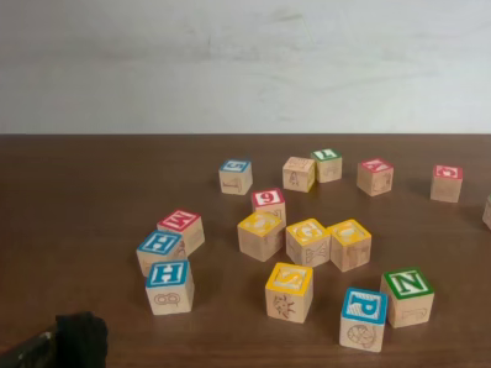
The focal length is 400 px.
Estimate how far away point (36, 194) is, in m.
0.481
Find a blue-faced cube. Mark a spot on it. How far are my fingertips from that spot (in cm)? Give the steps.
Where the fingertips would meet: pixel (299, 330), depth ≈ 9.5 cm
Blue-faced cube: pixel (169, 279), depth ≈ 30.6 cm
Forward = object depth − fingertip depth = 30.6 − 9.5 = 21.1 cm
Right of the fingertips ≈ -10.1 cm
Down from the fingertips ≈ 3.6 cm
Total distance = √(forward² + right² + down²) = √(21.1² + (-10.1)² + 3.6²) = 23.7 cm
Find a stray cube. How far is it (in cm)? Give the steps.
Location: (364, 313)
Opposite edges: (359, 348), (367, 291)
Size in the image = √((367 − 359)² + (348 − 291)²) = 58 px
Real size ≈ 4.0 cm
Depth = focal length × real size / size in the image = 400 × 4.0 / 58 = 27.6 cm
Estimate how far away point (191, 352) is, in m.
0.286
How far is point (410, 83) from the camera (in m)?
0.583
